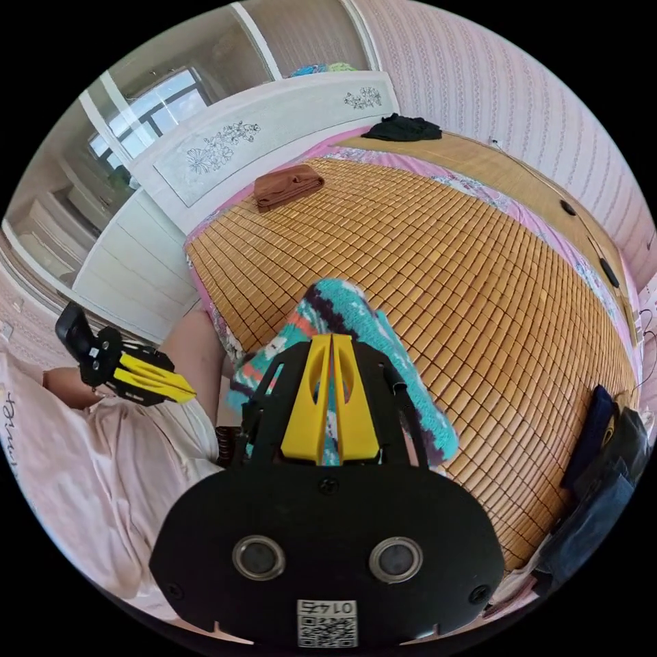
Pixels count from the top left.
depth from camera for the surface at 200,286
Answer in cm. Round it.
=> Somewhere near 56 centimetres.
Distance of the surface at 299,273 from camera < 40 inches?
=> yes
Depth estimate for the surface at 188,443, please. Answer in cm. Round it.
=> The depth is 28 centimetres.
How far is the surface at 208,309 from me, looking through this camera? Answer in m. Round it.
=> Estimated at 0.52 metres.
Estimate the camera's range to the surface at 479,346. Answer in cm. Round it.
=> It's about 30 centimetres away.
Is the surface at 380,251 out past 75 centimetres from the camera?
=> no
